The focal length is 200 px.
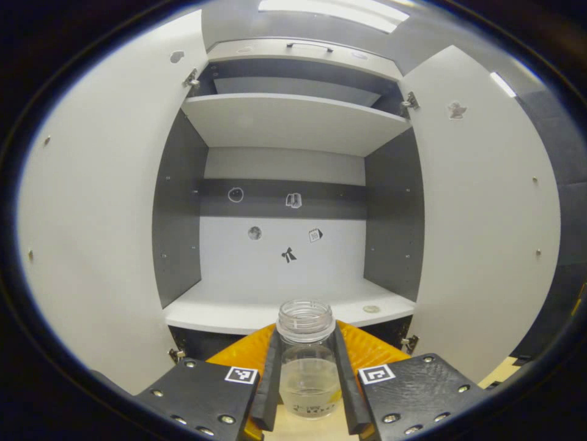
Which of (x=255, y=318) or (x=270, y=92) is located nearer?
(x=255, y=318)

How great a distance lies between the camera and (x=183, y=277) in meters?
0.385

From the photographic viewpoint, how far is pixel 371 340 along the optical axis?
96mm

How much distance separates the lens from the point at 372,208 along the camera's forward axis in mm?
554

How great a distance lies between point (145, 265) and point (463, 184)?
1.649ft

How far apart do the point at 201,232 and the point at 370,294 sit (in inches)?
19.69

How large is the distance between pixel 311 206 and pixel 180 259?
399 mm

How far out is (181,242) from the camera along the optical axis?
0.394 metres

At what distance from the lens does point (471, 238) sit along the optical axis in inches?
7.92

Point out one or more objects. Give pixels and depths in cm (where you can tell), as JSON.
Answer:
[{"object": "clear plastic bottle", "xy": [307, 361]}, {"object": "white cabinet", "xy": [252, 308], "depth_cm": 35.8}]

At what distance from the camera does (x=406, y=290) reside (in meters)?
0.360

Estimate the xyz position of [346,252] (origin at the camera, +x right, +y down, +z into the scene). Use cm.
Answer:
(16.6, 11.5, 59.3)

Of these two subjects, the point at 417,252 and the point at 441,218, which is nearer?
the point at 441,218

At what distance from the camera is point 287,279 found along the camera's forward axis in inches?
22.39

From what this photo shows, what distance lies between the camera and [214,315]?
0.974 feet

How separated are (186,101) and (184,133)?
0.084 metres

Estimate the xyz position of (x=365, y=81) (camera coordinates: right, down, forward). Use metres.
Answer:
(0.184, -0.422, 0.369)

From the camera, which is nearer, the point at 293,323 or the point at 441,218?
the point at 293,323
